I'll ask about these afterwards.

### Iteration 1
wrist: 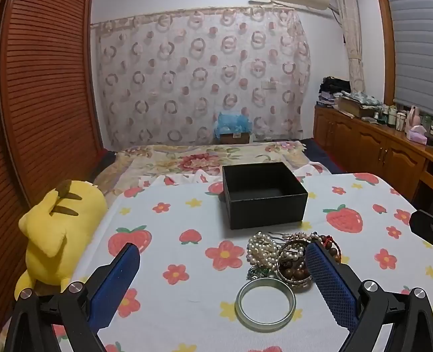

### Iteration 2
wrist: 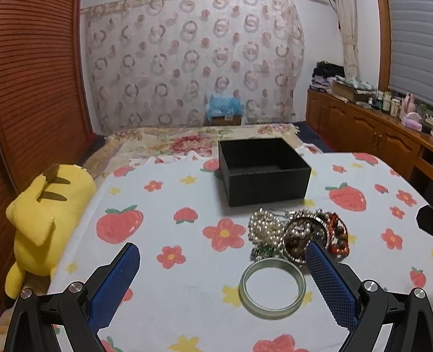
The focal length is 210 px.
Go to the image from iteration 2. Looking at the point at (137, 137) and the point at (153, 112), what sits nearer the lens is the point at (137, 137).
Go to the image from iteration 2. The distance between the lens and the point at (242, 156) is 0.40 meters.
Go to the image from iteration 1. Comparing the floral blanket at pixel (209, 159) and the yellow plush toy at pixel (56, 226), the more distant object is the floral blanket.
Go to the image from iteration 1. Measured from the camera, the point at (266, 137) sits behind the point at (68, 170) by 1.39 meters.
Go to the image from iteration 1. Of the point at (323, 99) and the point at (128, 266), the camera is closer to the point at (128, 266).
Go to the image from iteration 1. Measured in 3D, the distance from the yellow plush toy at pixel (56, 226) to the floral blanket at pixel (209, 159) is 1.01 meters.
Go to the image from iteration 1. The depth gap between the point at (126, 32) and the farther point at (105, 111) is 0.36 meters.
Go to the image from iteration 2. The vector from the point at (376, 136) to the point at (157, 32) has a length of 2.17 meters.
